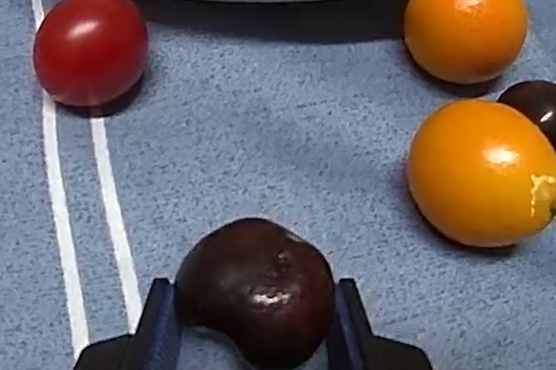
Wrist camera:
- If a scanner moves across this frame left to right, which of the dark cherry-like fruit at [252, 282] or the smaller orange fruit at [467, 17] gets scanned earlier?
- the dark cherry-like fruit
- A cursor meant for the dark cherry-like fruit at [252, 282] was placed on the smaller orange fruit at [467, 17] by mistake. Which direction, as seen in this photo, corrects it: right or left?
- left
- Would a depth camera at this viewpoint give the dark cherry-like fruit at [252, 282] a lesser depth reading than the smaller orange fruit at [467, 17]?
- yes
